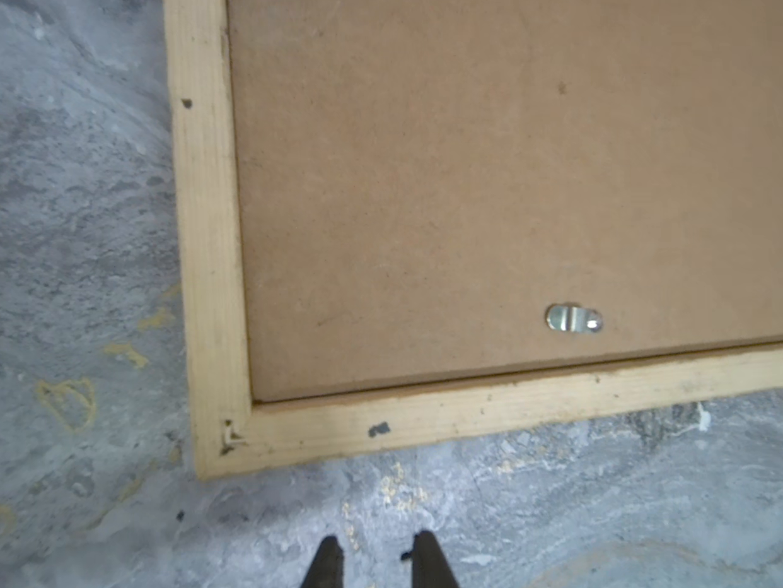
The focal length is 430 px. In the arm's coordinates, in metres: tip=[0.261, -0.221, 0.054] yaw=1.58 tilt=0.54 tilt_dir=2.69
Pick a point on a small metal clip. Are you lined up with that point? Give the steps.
Small metal clip: at (567, 317)
Spot straight below the gripper: (337, 486)
Gap right in the image ~ 0.080 m
Gap up in the image ~ 0.050 m
Image right, in the arm's axes = (cos(yaw), sin(yaw)) = (cos(1.58), sin(1.58)) = (-0.009, 1.000)
Image up, in the arm's axes = (-sin(yaw), cos(yaw)) = (-1.000, -0.009)
Move = gap right * image right + gap up * image up = 0.080 * (-0.009, 1.000) + 0.050 * (-1.000, -0.009) = (-0.051, 0.080) m
Goal = tip + move = (0.261, -0.221) + (-0.051, 0.080) = (0.210, -0.141) m
Distance to move = sqrt((-0.051)**2 + 0.080**2) = 0.095 m
Lined up (within 0.02 m)? 0.095 >= 0.02, so no
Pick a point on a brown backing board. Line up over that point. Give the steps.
Brown backing board: at (546, 115)
Spot straight below the gripper: (337, 486)
Gap right in the image ~ 0.072 m
Gap up in the image ~ 0.115 m
Image right, in the arm's axes = (cos(yaw), sin(yaw)) = (cos(1.58), sin(1.58)) = (-0.009, 1.000)
Image up, in the arm's axes = (-sin(yaw), cos(yaw)) = (-1.000, -0.009)
Move = gap right * image right + gap up * image up = 0.072 * (-0.009, 1.000) + 0.115 * (-1.000, -0.009) = (-0.116, 0.071) m
Goal = tip + move = (0.261, -0.221) + (-0.116, 0.071) = (0.145, -0.150) m
Distance to move = sqrt((-0.116)**2 + 0.071**2) = 0.136 m
Already lined up (within 0.02 m)? 0.136 >= 0.02, so no
